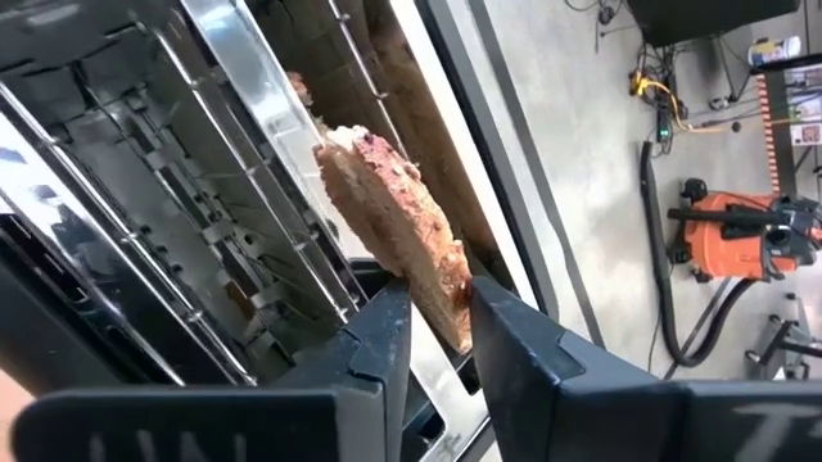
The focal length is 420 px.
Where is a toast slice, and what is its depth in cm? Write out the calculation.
Location: (391, 231)
Endpoints: (371, 252), (436, 203)
Span in pixels = sqrt((436 - 371)^2 + (252 - 203)^2) = 81 px
Actual span: about 2.1 cm
Distance = focal length * actual span / span in pixels = 420 * 2.1 / 81 = 10.9 cm
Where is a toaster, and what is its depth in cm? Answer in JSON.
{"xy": [153, 204], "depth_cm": 21.2}
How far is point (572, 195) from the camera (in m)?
1.953
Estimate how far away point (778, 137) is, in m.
3.279
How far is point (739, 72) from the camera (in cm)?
273.3
